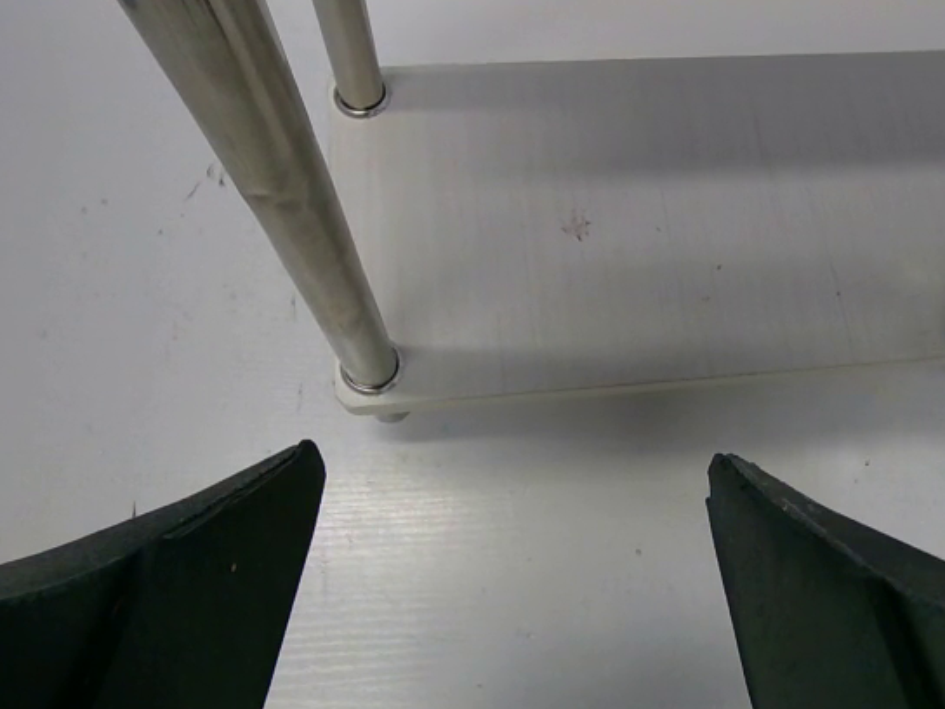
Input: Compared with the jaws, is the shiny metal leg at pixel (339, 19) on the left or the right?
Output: left
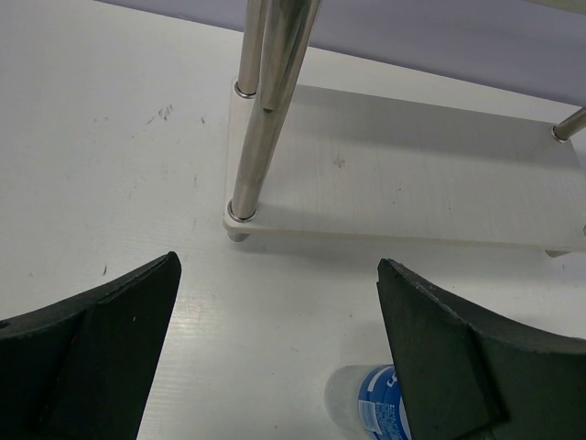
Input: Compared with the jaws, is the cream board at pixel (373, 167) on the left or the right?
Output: right
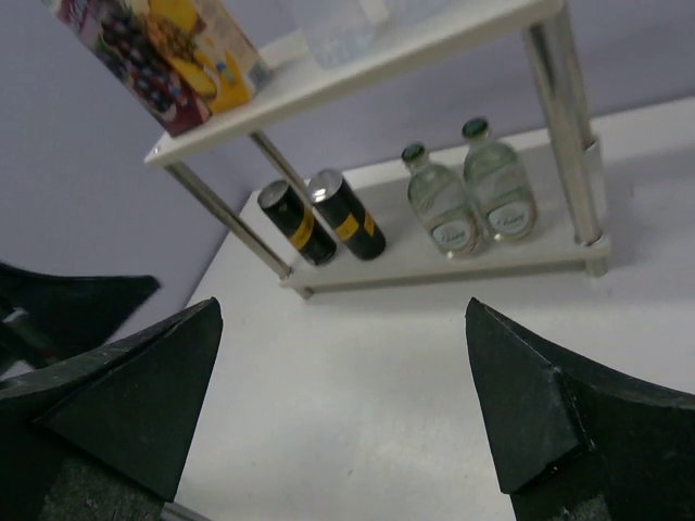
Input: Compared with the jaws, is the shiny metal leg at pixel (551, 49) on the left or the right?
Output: right
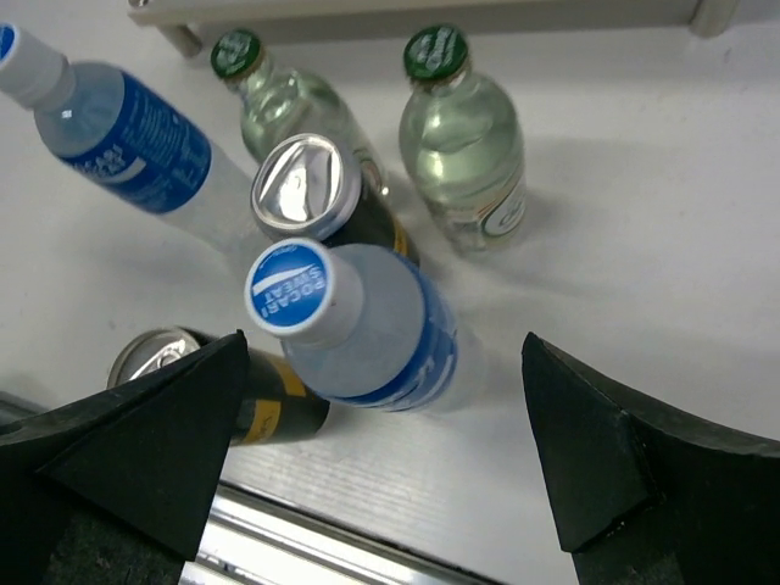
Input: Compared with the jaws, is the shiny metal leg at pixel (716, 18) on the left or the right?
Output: right
